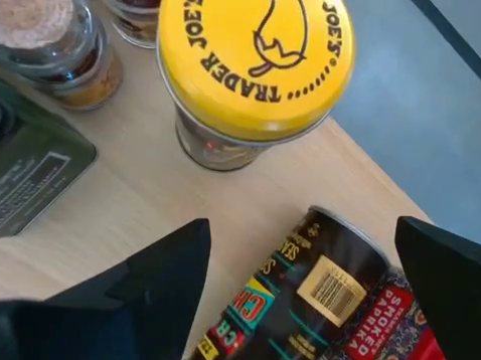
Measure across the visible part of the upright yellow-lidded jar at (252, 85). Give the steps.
Physical size ≈ 4.3 cm
Edges: (165, 85), (346, 85)
Apparent size = 346 - 165 = 181 px
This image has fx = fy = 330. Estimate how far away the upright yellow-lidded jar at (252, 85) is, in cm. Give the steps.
Depth = focal length · physical size / apparent size = 330 · 4.3 / 181 = 7.8 cm
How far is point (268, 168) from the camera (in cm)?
18.5
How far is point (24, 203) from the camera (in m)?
0.13
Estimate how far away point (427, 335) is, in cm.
12.0
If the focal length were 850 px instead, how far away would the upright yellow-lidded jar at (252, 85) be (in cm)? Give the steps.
Depth = focal length · physical size / apparent size = 850 · 4.3 / 181 = 20.2 cm
